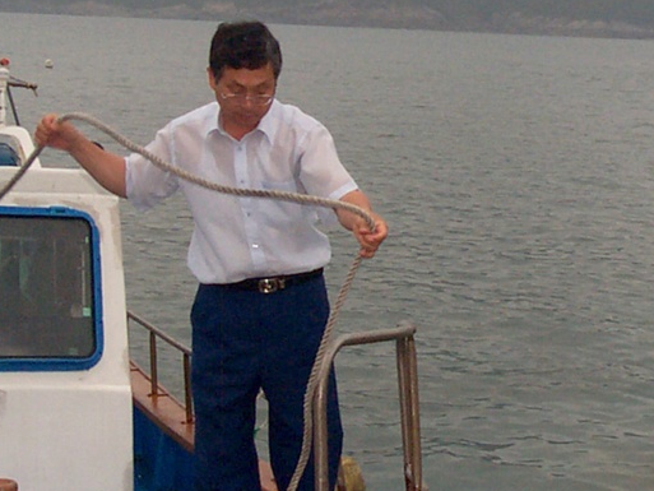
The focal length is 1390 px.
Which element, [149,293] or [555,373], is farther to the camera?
[149,293]

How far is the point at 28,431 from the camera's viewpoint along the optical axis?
620 centimetres

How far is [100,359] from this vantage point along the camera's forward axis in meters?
6.37

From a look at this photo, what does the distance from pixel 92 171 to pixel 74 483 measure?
1946 millimetres

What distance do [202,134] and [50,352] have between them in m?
1.86

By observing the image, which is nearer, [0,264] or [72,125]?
[72,125]

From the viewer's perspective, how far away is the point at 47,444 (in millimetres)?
6232

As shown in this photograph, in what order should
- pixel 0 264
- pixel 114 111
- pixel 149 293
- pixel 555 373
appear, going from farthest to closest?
1. pixel 114 111
2. pixel 149 293
3. pixel 555 373
4. pixel 0 264

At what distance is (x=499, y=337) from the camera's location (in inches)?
650

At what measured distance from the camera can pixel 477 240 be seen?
23.0 metres

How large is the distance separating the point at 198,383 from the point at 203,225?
57 cm

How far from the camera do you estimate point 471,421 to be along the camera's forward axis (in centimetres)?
1342

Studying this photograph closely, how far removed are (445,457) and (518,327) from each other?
490cm

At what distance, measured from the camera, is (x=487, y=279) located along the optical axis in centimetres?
1976

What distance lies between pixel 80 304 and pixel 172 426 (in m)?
2.18

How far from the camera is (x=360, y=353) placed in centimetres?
1524

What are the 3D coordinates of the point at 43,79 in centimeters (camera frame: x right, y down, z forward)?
(-1235, -729, 6267)

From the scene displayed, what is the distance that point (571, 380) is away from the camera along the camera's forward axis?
14.8 metres

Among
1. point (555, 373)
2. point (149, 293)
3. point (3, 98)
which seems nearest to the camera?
point (3, 98)

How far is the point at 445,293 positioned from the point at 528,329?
2047mm

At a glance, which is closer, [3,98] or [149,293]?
[3,98]

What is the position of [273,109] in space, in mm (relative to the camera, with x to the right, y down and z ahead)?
(-183, -473, 4863)

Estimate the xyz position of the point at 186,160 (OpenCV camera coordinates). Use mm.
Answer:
(-484, -298, 4915)
